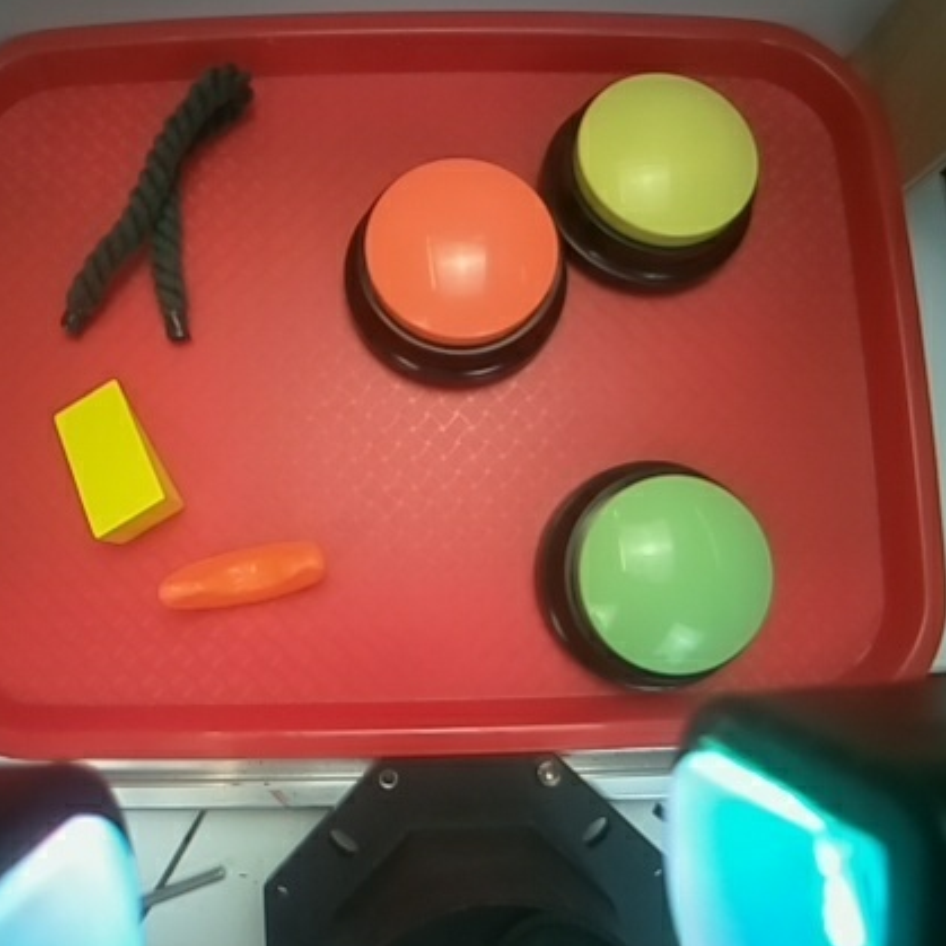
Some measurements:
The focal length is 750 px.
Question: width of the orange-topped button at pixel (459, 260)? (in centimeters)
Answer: 7 cm

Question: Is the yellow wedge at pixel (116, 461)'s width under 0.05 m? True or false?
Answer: true

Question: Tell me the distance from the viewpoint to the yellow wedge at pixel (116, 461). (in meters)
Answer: 0.28 m

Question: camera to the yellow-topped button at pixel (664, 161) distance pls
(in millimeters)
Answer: 271 mm

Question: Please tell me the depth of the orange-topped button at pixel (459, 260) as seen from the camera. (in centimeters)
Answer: 27 cm

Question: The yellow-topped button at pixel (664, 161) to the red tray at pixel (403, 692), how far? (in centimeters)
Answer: 22 cm

